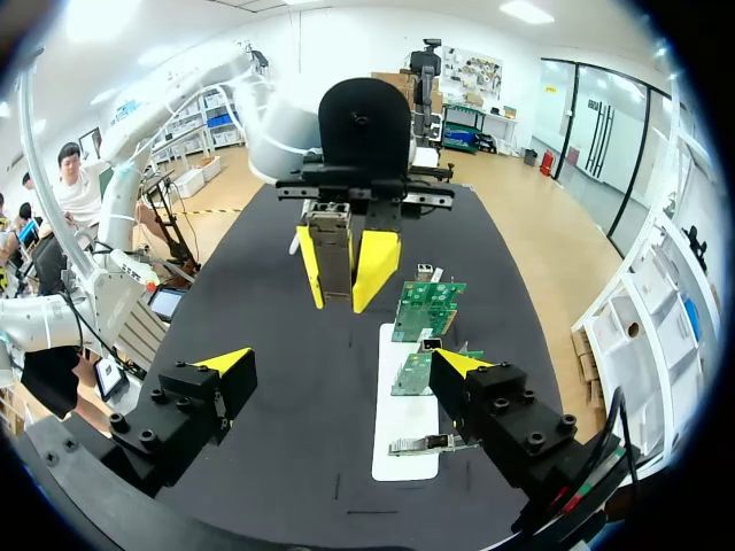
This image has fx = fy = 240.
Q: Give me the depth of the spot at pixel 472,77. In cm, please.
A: About 280.5 centimetres
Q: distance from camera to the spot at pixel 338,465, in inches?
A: About 8.5 inches
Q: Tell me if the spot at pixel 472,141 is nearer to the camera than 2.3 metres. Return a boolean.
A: False
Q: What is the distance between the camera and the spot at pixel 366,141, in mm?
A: About 158 millimetres
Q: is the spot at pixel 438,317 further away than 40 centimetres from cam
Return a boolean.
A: False
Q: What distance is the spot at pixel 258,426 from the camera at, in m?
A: About 0.247 metres
